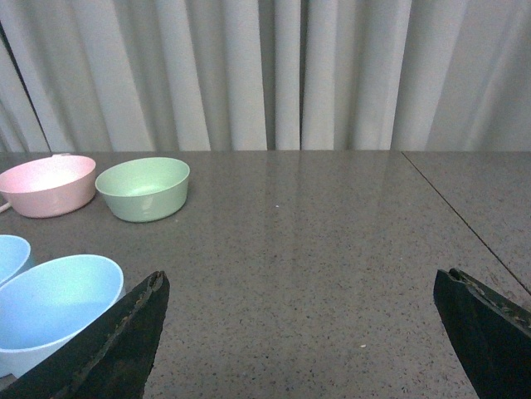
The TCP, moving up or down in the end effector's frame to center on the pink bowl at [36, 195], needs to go 4.7 inches down.
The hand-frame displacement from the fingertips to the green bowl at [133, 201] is 6.4 inches left, 4.7 inches down and 10.0 inches forward.
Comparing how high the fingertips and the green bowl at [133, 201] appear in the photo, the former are lower.
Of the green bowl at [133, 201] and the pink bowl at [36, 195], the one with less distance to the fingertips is the green bowl.
